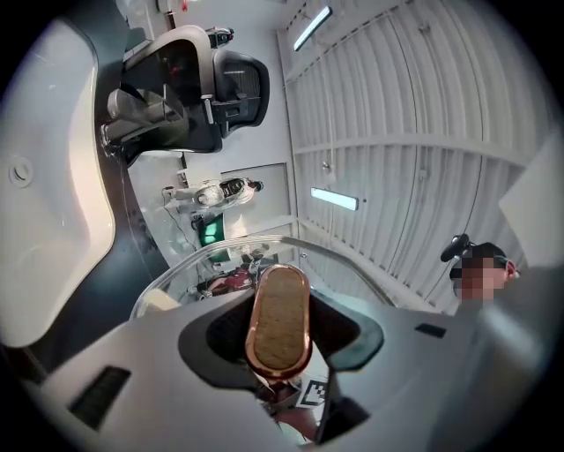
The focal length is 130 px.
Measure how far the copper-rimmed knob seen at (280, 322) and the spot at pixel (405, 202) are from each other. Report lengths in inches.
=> 78.3 in
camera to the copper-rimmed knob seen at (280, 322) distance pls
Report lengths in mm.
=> 78 mm
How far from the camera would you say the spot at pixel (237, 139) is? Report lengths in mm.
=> 2617 mm
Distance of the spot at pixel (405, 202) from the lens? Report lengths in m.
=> 1.295 m
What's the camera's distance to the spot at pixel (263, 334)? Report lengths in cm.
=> 7.1 cm
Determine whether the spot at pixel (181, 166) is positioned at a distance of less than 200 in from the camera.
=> yes
